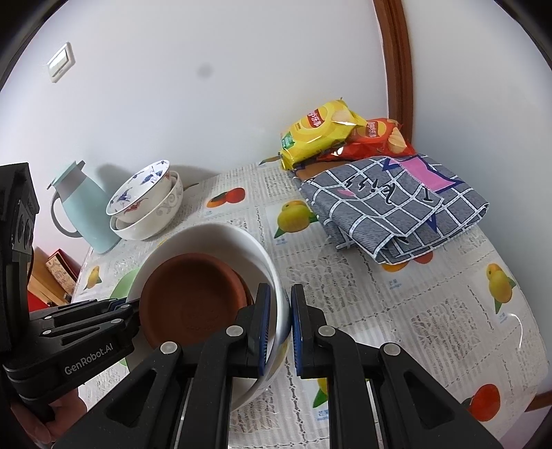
> How far is the point at 352,165 from where the picture was taken? No need to be exact. Don't use digits.
three hundred twenty-four millimetres
> Nearer to camera: the point at 232,108, or the point at 445,209?
the point at 445,209
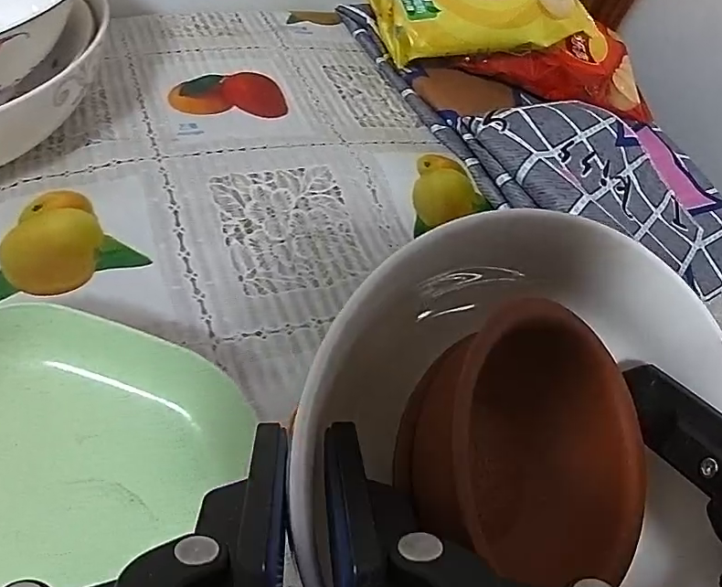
> How far is the point at 149,446 from where the picture was taken? No need to be exact. Don't use digits.
two hundred seven millimetres
> Nearer to camera: the point at 43,42, or the point at 102,199?
the point at 43,42
